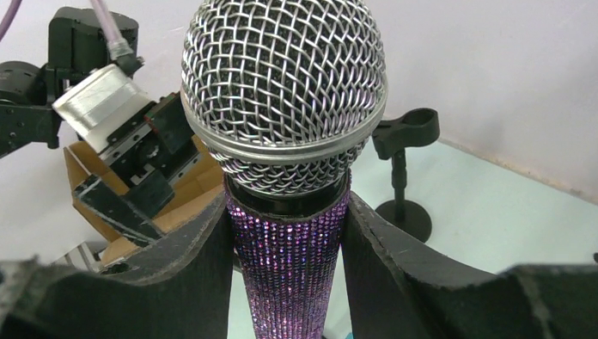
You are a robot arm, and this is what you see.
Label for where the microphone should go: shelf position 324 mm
> What is the depth value of the point at <230, 43>? Say it as you would aloud.
Eight centimetres
> Could you check which is nearer to the camera, the purple glitter microphone at <287, 249> or the point at <507, 131>?
The purple glitter microphone at <287, 249>
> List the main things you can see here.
Microphone, gripper fingers, robot arm, cardboard box, black stand, table, wall
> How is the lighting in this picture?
Bright and fairly even
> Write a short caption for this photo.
A gripper's dark fingers hold a sparkly microphone above a pale table, with a robot arm in the background.
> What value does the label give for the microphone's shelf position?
324 mm
> What's the 3D distance the purple glitter microphone at <287, 249> to the point at <230, 43>? Say it as you would aloud.
Seven centimetres
> What depth does the camera see the point at <519, 214> at? Say it as you would aloud.
Sixty-six centimetres
